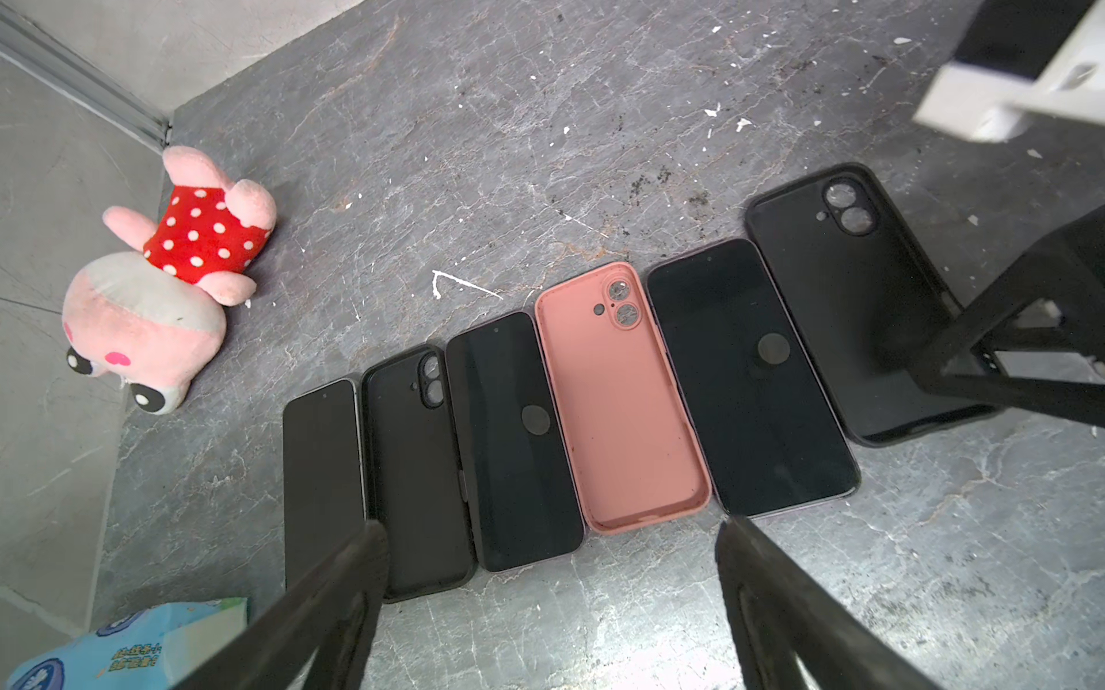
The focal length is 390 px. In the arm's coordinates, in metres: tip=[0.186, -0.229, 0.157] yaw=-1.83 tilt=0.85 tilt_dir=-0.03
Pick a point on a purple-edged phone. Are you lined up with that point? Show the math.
Purple-edged phone: at (750, 382)
Going straight down, the gripper lands at: (613, 509)
Gap right in the picture: about 0.085 m
Gap up in the picture: about 0.066 m
Picture right, in the arm's axes = (cos(yaw), sin(yaw)) = (cos(-1.83), sin(-1.83)) = (-0.256, -0.967)
Picture up, in the arm's axes = (-sin(yaw), cos(yaw)) = (0.967, -0.256)
Move = gap right * picture right + gap up * picture up = 0.085 * (-0.256, -0.967) + 0.066 * (0.967, -0.256) = (0.042, -0.099) m
New position = tip + move = (0.186, -0.229) + (0.042, -0.099) = (0.228, -0.328) m
Length of the move = sqrt(0.042^2 + (-0.099)^2) = 0.108 m
Lined up (within 0.02 m)? 0.108 >= 0.02, so no
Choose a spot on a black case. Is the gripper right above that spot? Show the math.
Black case: at (849, 311)
Going straight down, the gripper lands at: (613, 509)
Gap right in the picture: about 0.144 m
Gap up in the picture: about 0.102 m
Picture right, in the arm's axes = (cos(yaw), sin(yaw)) = (cos(-1.83), sin(-1.83)) = (-0.256, -0.967)
Picture up, in the arm's axes = (-sin(yaw), cos(yaw)) = (0.967, -0.256)
Move = gap right * picture right + gap up * picture up = 0.144 * (-0.256, -0.967) + 0.102 * (0.967, -0.256) = (0.062, -0.165) m
New position = tip + move = (0.186, -0.229) + (0.062, -0.165) = (0.248, -0.394) m
Length of the move = sqrt(0.062^2 + (-0.165)^2) = 0.176 m
Lined up (within 0.02 m)? 0.176 >= 0.02, so no
